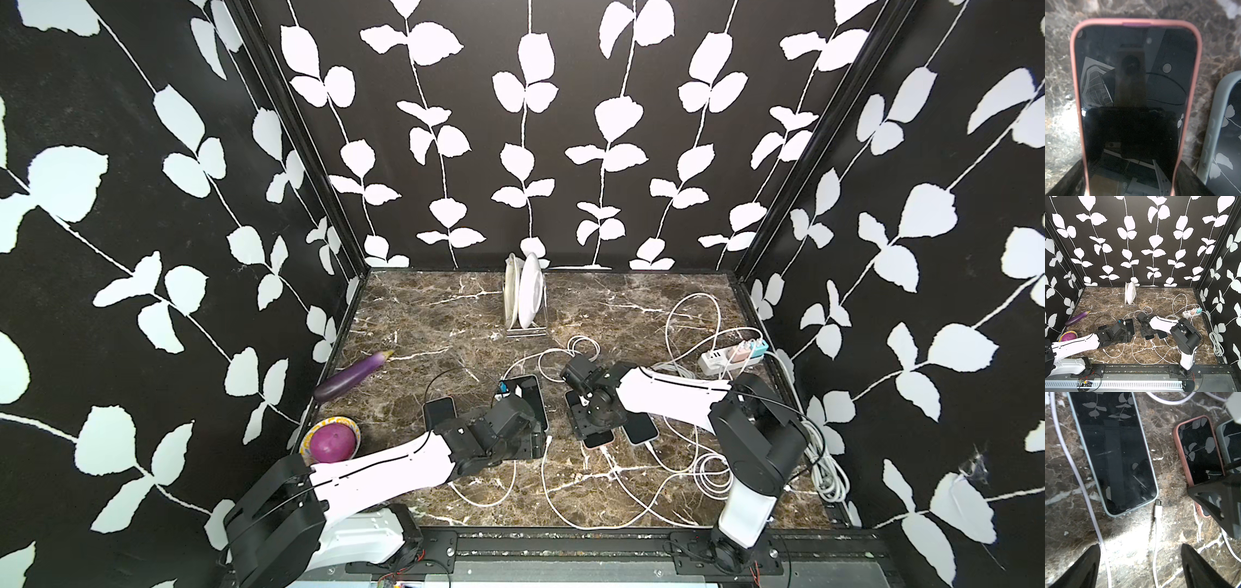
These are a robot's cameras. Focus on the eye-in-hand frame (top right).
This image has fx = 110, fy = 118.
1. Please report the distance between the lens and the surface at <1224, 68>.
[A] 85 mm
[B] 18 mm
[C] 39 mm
[A]
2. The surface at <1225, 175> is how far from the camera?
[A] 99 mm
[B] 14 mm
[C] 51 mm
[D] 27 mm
[A]
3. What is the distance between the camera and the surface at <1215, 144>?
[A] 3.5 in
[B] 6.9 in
[A]
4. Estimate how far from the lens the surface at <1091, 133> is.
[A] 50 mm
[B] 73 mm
[B]
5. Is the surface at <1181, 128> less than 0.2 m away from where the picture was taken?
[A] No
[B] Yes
[B]
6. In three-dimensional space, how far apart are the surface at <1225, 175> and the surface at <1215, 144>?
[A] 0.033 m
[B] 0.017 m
[A]
